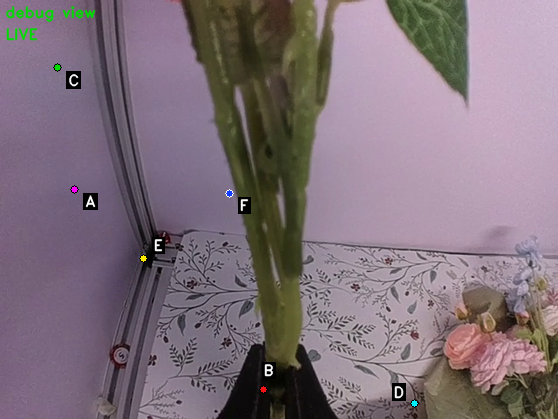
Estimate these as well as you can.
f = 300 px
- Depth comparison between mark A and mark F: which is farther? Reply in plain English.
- It would be mark F.
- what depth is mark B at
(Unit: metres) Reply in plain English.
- Close to 0.069 m.
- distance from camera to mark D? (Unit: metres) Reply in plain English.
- Estimated at 0.324 m.
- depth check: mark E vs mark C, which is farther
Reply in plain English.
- The more distant is mark E.
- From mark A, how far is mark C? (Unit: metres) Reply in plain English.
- About 0.133 m, straight-line.
